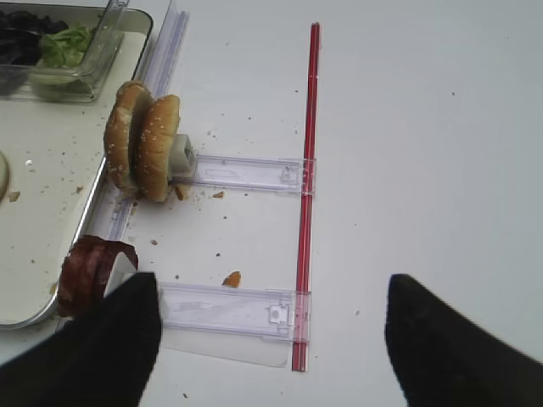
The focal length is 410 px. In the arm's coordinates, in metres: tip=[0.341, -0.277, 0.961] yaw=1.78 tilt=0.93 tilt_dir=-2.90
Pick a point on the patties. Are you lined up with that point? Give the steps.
Patties: at (89, 273)
Where the gripper would land if lowered vertically: (282, 390)
Error right in the picture ≈ -0.128 m
Error up in the picture ≈ 0.064 m
Picture right, in the arm's axes = (cos(yaw), sin(yaw)) = (cos(1.78), sin(1.78)) = (-0.208, 0.978)
Picture up, in the arm's axes = (-sin(yaw), cos(yaw)) = (-0.978, -0.208)
Move = error right * picture right + error up * picture up = -0.128 * (-0.208, 0.978) + 0.064 * (-0.978, -0.208) = (-0.036, -0.138) m
Goal = tip + move = (0.341, -0.277) + (-0.036, -0.138) = (0.305, -0.415) m
Length of the move = sqrt((-0.036)^2 + (-0.138)^2) = 0.143 m
Lined up (within 0.02 m)? 0.143 >= 0.02, so no
